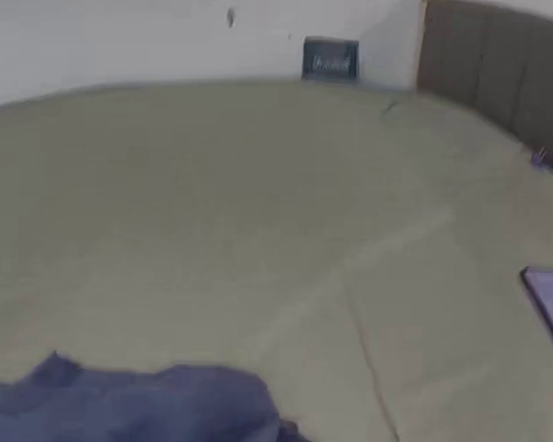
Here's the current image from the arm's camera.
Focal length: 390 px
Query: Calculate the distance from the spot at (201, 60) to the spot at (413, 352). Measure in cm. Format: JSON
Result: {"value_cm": 105.1}
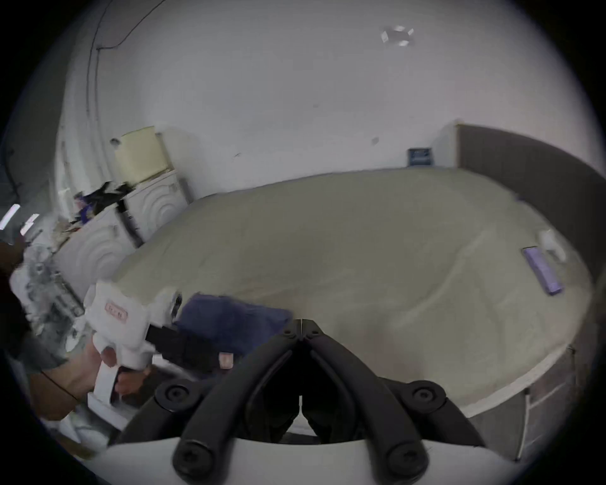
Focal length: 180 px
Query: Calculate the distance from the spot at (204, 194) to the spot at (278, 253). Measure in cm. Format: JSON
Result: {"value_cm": 136.1}
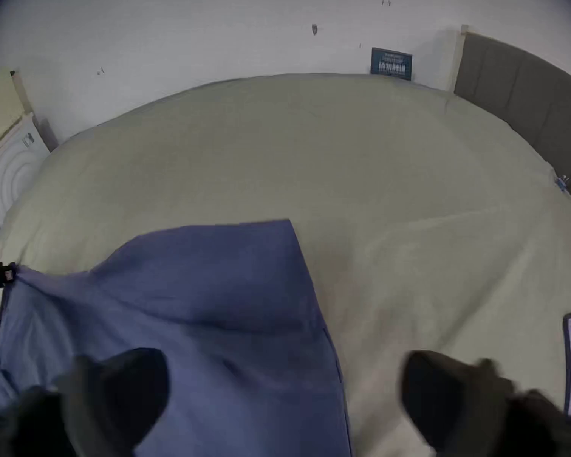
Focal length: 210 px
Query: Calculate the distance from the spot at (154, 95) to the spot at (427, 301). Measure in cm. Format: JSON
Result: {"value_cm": 113.8}
